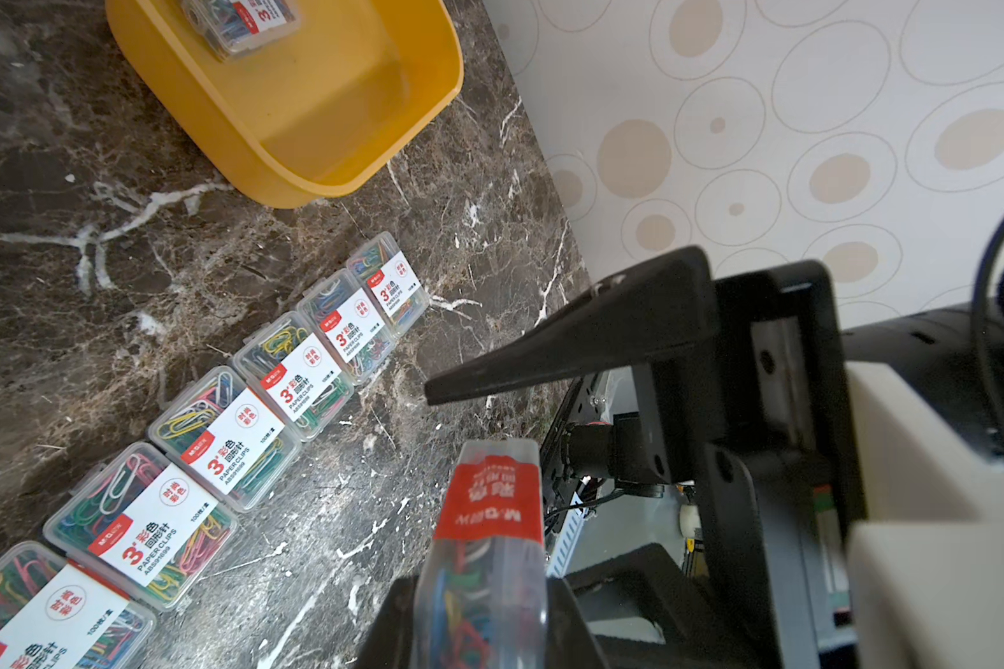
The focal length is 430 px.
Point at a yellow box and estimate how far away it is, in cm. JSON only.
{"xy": [334, 106], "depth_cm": 34.5}
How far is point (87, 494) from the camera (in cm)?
20.1
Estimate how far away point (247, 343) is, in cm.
27.3
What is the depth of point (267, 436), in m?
0.260
